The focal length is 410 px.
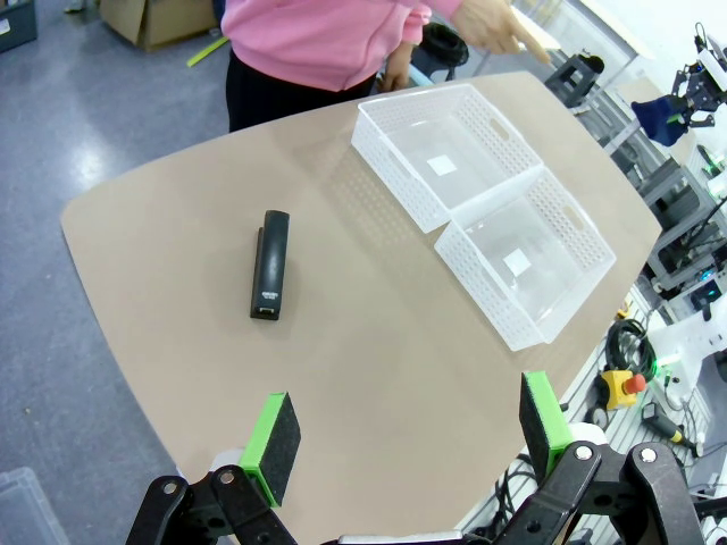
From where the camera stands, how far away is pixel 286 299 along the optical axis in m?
0.48

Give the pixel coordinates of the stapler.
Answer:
(268, 263)

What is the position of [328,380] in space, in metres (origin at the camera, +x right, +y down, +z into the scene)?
(-0.040, 0.115, 0.451)

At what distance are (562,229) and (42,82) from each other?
2374 millimetres

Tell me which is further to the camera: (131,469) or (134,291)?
(131,469)

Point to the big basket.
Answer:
[477, 283]

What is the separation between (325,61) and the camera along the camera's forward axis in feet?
2.29

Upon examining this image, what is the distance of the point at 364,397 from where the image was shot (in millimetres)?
456

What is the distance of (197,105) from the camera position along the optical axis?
173.0 centimetres

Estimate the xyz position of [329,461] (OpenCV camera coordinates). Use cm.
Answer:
(-3.7, 19.5, 41.0)

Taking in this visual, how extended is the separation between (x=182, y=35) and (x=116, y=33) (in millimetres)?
459

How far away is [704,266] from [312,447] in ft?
8.69

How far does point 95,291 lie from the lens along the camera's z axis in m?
0.40

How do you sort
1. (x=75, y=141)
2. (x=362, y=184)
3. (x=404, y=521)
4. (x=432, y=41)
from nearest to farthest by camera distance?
(x=404, y=521) → (x=362, y=184) → (x=75, y=141) → (x=432, y=41)

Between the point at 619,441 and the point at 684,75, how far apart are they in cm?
76.7

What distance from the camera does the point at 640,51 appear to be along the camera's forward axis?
218.8 centimetres

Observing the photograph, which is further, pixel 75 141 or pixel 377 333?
pixel 75 141

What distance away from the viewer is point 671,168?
83.63 inches

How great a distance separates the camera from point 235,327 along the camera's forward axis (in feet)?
1.44
